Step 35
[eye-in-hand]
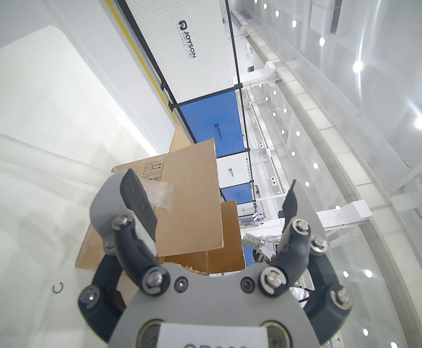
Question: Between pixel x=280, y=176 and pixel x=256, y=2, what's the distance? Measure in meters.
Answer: 8.85m

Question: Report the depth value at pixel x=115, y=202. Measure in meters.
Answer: 0.08m

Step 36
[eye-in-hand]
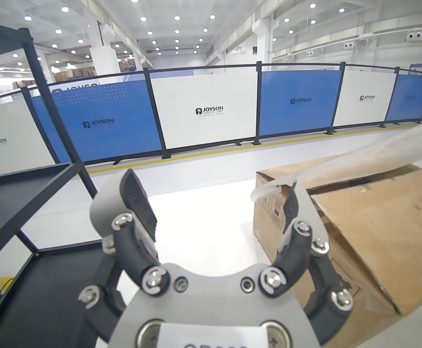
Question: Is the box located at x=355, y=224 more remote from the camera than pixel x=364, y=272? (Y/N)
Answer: Y

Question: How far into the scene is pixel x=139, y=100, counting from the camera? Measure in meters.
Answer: 2.04m

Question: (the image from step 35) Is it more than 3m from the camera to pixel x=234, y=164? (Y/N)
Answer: Y

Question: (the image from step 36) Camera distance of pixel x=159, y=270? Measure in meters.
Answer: 0.06m

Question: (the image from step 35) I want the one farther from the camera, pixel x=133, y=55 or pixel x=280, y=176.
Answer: Pixel x=280, y=176

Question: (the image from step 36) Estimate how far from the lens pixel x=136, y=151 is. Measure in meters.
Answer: 2.33m

